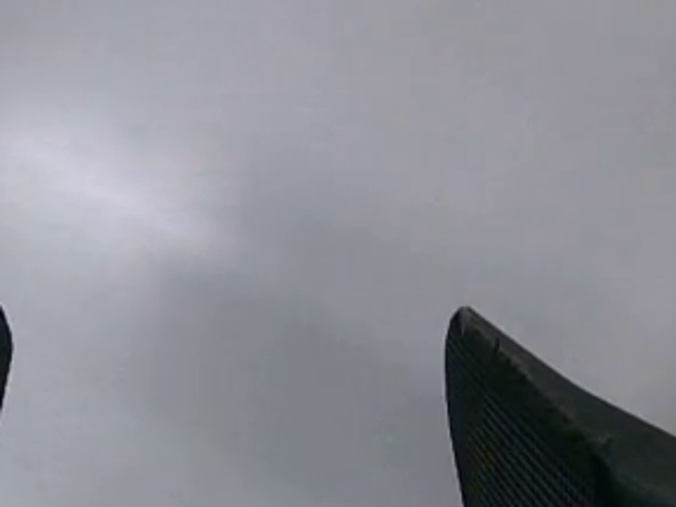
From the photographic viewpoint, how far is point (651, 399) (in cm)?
47.3

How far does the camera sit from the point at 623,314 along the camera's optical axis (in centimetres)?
47.0

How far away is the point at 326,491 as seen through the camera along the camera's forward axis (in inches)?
17.99

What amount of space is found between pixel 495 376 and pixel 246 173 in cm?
34.0

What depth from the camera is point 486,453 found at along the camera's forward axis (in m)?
0.124

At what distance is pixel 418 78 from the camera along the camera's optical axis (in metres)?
0.456

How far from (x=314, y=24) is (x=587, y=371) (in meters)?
0.217

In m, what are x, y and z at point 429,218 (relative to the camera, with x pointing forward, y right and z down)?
(0.458, 0.044, -0.017)

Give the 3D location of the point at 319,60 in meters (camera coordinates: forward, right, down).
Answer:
(0.450, -0.010, -0.094)

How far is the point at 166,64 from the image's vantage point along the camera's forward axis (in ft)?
1.452

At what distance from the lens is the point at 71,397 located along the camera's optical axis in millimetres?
442

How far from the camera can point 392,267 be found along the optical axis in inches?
17.99

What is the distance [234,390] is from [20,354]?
0.105 meters

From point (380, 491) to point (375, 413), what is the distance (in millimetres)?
38

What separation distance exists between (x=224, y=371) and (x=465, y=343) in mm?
323

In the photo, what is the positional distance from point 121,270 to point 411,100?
0.537ft

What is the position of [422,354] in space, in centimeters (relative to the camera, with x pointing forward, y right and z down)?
(46.0, 4.1, 4.9)

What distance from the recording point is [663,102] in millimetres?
469
